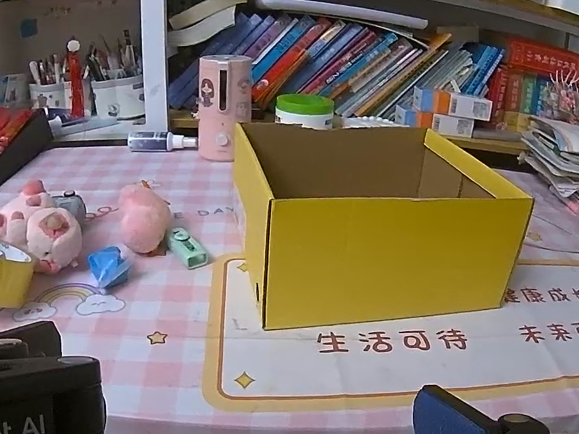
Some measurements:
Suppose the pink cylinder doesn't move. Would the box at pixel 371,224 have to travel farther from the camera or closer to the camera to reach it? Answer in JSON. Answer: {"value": "farther"}
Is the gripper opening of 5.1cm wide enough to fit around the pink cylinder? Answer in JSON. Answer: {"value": false}
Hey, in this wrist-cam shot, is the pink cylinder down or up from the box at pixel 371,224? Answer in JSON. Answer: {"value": "up"}
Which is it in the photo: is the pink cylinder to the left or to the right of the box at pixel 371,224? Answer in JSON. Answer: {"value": "left"}
